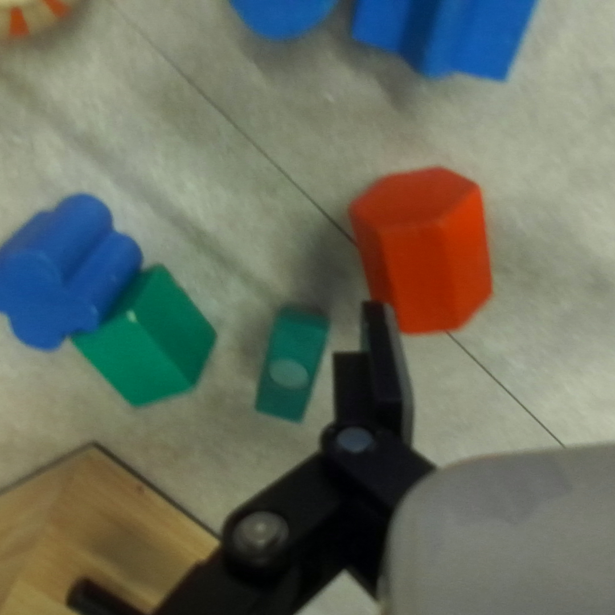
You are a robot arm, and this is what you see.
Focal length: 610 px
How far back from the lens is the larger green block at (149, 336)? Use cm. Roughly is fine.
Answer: about 22 cm
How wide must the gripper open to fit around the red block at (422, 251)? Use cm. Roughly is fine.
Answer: about 4 cm
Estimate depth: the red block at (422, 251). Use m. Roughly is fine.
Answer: about 0.18 m
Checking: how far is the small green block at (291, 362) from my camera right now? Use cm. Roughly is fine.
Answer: about 23 cm
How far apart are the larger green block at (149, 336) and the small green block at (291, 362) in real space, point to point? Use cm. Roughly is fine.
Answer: about 5 cm
